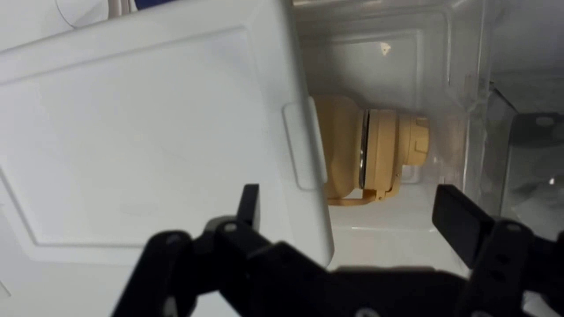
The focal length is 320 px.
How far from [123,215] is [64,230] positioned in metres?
0.086

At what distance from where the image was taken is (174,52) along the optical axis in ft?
0.702

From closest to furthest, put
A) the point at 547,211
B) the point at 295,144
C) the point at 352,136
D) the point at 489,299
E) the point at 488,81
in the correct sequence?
the point at 489,299
the point at 547,211
the point at 295,144
the point at 352,136
the point at 488,81

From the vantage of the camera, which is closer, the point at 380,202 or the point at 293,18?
the point at 293,18

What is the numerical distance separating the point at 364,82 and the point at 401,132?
0.075 meters

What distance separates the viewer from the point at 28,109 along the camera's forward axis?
273 millimetres

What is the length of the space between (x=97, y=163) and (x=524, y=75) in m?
0.352

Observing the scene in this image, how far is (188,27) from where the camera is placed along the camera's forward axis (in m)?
0.204

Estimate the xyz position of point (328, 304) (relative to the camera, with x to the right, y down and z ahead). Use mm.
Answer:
(10, 33, 73)

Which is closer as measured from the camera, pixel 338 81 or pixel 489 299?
pixel 489 299

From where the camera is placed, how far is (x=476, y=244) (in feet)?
0.413

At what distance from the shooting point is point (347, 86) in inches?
11.78

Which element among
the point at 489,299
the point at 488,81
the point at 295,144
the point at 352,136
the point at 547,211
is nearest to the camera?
the point at 489,299

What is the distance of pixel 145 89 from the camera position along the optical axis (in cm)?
23.2

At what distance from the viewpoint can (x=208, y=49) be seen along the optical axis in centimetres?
20.7

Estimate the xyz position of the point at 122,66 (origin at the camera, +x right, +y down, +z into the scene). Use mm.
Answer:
(-115, -66, 229)

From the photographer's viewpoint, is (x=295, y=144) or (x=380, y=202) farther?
(x=380, y=202)

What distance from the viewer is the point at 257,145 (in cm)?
22.6

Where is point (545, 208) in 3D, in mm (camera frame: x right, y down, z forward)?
(130, 25, 162)

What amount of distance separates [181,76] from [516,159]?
0.204m

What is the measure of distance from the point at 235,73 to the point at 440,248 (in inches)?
9.84

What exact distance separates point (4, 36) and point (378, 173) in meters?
0.469

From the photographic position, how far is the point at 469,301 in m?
0.073
